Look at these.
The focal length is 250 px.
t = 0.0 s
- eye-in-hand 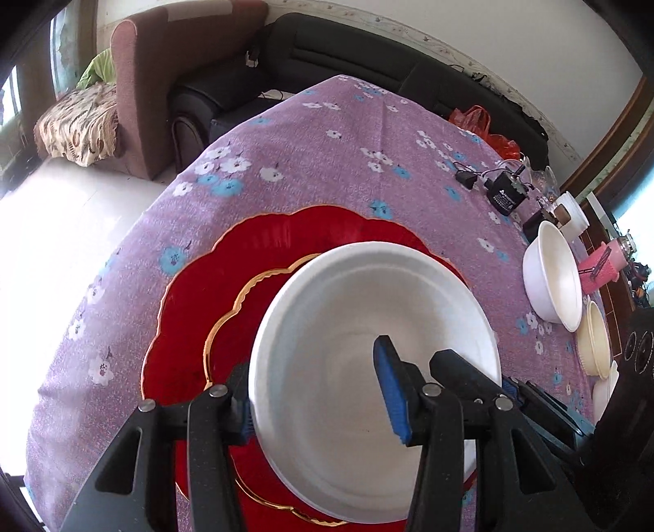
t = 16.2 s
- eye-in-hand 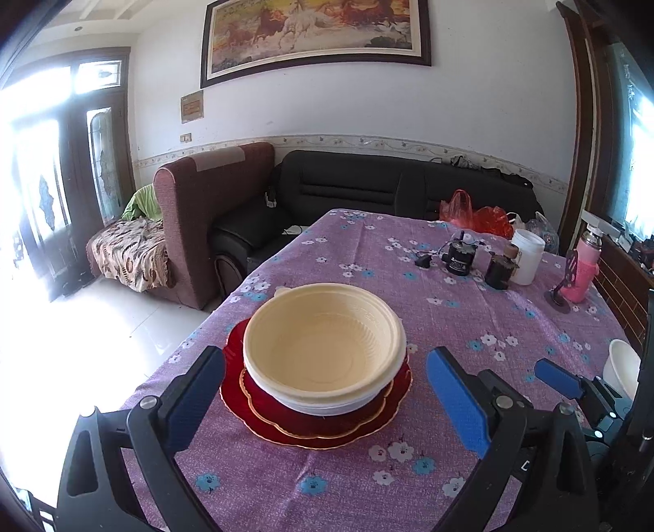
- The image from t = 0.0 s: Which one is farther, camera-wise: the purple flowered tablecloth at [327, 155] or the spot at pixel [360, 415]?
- The purple flowered tablecloth at [327, 155], it's more distant.
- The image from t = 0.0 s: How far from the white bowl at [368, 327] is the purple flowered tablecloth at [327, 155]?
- Best guess: 0.196 metres.
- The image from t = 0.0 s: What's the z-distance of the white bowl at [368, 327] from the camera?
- Around 0.136 metres.
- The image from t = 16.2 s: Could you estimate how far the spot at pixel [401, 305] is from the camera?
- Estimated at 0.391 metres.
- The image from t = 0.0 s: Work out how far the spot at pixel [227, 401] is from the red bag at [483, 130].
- Close to 1.187 metres.
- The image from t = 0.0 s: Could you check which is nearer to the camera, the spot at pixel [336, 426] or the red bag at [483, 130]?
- The spot at pixel [336, 426], I think.
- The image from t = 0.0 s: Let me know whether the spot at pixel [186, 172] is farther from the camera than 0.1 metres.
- Yes.
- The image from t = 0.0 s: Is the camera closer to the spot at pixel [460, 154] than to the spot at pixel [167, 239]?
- No.
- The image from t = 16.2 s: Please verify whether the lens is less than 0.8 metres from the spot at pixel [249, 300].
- Yes.
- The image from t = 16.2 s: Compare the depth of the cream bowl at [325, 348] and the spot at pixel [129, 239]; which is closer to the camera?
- Should be the cream bowl at [325, 348].
